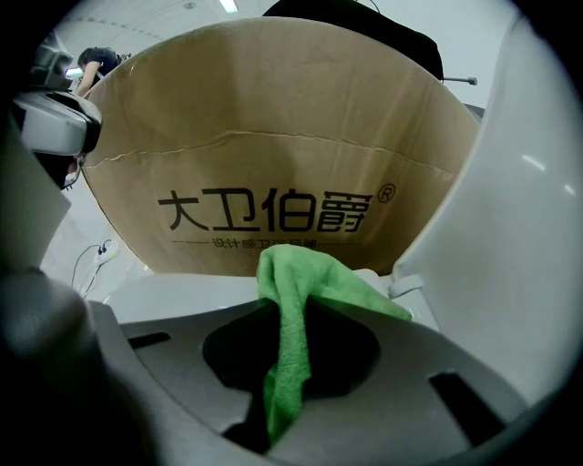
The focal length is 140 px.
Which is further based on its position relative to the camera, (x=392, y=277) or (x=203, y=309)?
(x=392, y=277)

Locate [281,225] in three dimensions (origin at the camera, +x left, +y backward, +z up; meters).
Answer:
(0.021, -0.216, 0.006)

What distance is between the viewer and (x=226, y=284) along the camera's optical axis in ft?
0.410

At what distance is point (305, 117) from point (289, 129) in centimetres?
2.1

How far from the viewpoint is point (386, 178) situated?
0.171 m

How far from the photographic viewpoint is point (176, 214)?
0.184m

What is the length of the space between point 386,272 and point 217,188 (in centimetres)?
46.7

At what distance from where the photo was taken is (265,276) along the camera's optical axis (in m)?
0.104

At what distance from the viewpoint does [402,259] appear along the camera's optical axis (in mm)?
131

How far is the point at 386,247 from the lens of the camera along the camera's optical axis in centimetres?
27.4

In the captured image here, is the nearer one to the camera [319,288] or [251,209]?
[319,288]

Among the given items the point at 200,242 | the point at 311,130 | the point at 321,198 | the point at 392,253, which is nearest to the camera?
the point at 311,130

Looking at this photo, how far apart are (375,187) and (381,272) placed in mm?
289

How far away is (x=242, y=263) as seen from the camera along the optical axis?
27.4 centimetres

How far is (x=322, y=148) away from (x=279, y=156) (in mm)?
52

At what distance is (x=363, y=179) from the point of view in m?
0.173

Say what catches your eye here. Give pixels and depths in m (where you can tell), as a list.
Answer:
- printed box [274,137]: 0.134 m
- green cloth [296,296]: 0.093 m
- lid [515,228]

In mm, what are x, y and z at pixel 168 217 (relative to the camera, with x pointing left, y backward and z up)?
(214, -184, 20)
